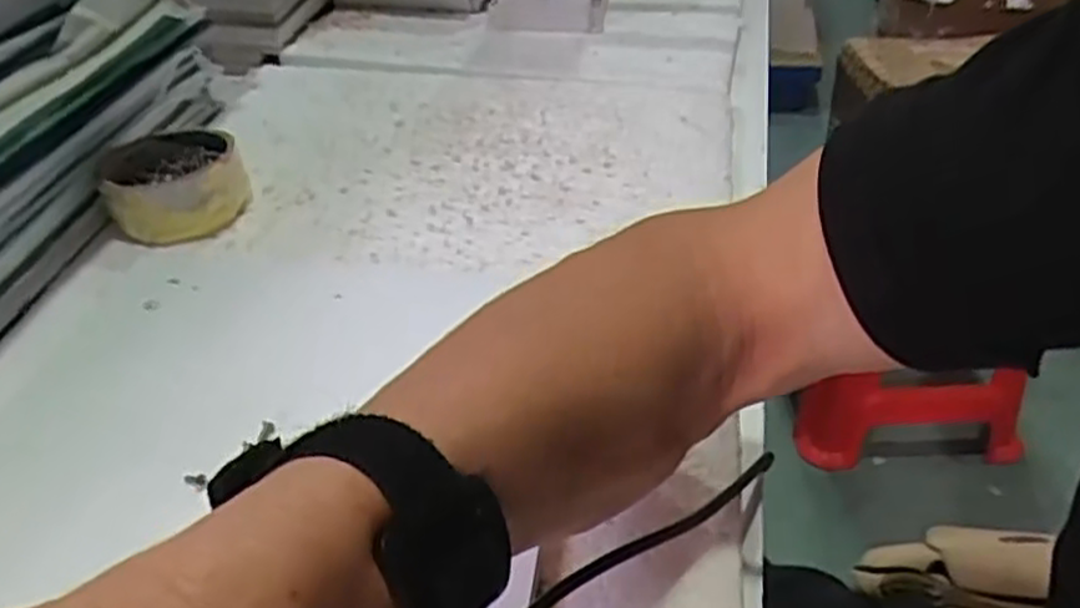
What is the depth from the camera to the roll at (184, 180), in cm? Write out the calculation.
Edges: (98, 186), (251, 186)
Real size across the view ≈ 9.7 cm
Size in pixels = 251 - 98 = 153 px
Focal length ≈ 890 px
Distance from the camera = focal length * real size / size in pixels = 890 * 9.7 / 153 = 56.4 cm
